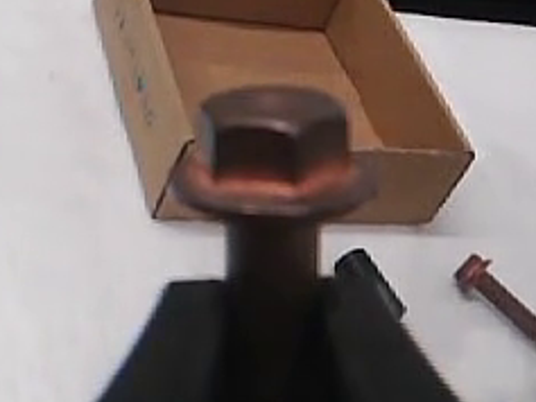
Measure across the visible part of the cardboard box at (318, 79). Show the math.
Physical size ≈ 16.1 cm
Edges: (112, 74), (433, 82)
Size in the image = sqrt((433 - 112)^2 + (82 - 74)^2) = 321 px
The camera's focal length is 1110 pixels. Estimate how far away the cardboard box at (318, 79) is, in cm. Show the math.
Depth = focal length * physical size / size in the image = 1110 * 16.1 / 321 = 55.7 cm
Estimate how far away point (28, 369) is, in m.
0.411
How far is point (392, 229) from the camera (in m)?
0.544
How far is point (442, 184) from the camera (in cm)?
53.3
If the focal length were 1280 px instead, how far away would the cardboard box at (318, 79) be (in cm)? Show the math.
Depth = focal length * physical size / size in the image = 1280 * 16.1 / 321 = 64.2 cm
